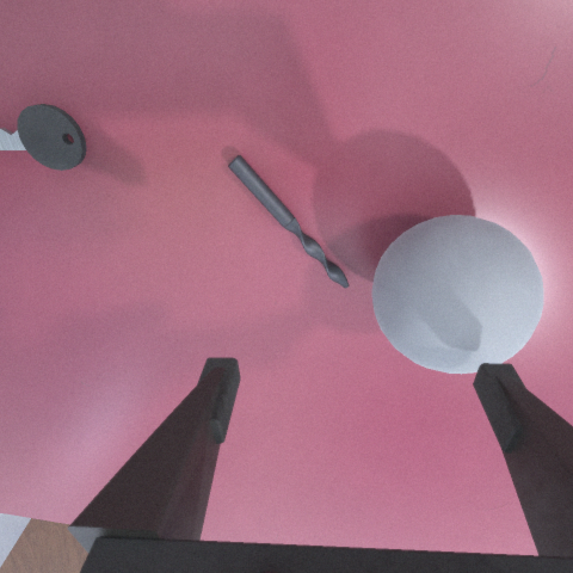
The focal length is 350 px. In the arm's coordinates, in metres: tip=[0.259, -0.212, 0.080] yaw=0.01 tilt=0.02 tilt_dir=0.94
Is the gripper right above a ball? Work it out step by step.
Ball: at (457, 294)
Going straight down, the gripper lands at: (342, 262)
Error right in the picture ≈ 0.029 m
Error up in the picture ≈ 0.018 m (measured parallel to the ground, though from here the point appears below the landing spot)
Picture right, in the arm's axes = (cos(yaw), sin(yaw)) = (cos(0.01), sin(0.01)) = (1.000, 0.010)
Picture up, in the arm's axes = (-sin(yaw), cos(yaw)) = (-0.010, 1.000)
Move = error right * picture right + error up * picture up = 0.029 * (1.000, 0.010) + 0.018 * (-0.010, 1.000) = (0.029, 0.018) m
Target = tip + move = (0.259, -0.212) + (0.029, 0.018) = (0.288, -0.194) m
Distance to move = sqrt(0.029^2 + 0.018^2) = 0.034 m
Lined up (within 0.02 m)? 0.034 >= 0.02, so no
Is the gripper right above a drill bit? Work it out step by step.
Drill bit: at (284, 216)
Going straight down, the gripper lands at: (342, 262)
Error right in the picture ≈ -0.024 m
Error up in the picture ≈ 0.024 m
Picture right, in the arm's axes = (cos(yaw), sin(yaw)) = (cos(0.01), sin(0.01)) = (1.000, 0.010)
Picture up, in the arm's axes = (-sin(yaw), cos(yaw)) = (-0.010, 1.000)
Move = error right * picture right + error up * picture up = -0.024 * (1.000, 0.010) + 0.024 * (-0.010, 1.000) = (-0.024, 0.024) m
Target = tip + move = (0.259, -0.212) + (-0.024, 0.024) = (0.235, -0.188) m
Distance to move = sqrt((-0.024)^2 + 0.024^2) = 0.034 m
Lined up (within 0.02 m)? 0.034 >= 0.02, so no
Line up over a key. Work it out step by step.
Key: at (30, 136)
Going straight down, the gripper lands at: (342, 262)
Error right in the picture ≈ -0.115 m
Error up in the picture ≈ 0.054 m
Picture right, in the arm's axes = (cos(yaw), sin(yaw)) = (cos(0.01), sin(0.01)) = (1.000, 0.010)
Picture up, in the arm's axes = (-sin(yaw), cos(yaw)) = (-0.010, 1.000)
Move = error right * picture right + error up * picture up = -0.115 * (1.000, 0.010) + 0.054 * (-0.010, 1.000) = (-0.116, 0.053) m
Target = tip + move = (0.259, -0.212) + (-0.116, 0.053) = (0.143, -0.159) m
Distance to move = sqrt((-0.116)^2 + 0.053^2) = 0.128 m
Lined up already (within 0.02 m)? 0.128 >= 0.02, so no
